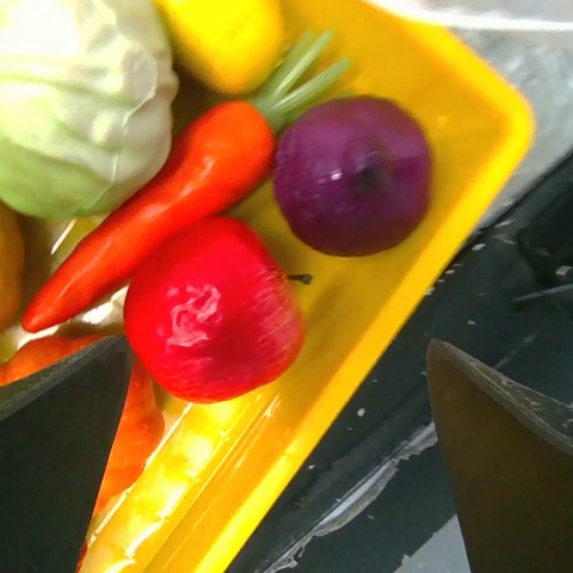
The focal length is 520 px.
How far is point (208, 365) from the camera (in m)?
0.205
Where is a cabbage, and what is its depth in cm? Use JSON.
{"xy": [51, 82], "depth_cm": 16.7}
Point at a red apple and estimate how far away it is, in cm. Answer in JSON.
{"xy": [213, 319], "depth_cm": 20.0}
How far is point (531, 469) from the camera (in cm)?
8.3
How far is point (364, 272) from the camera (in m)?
0.263
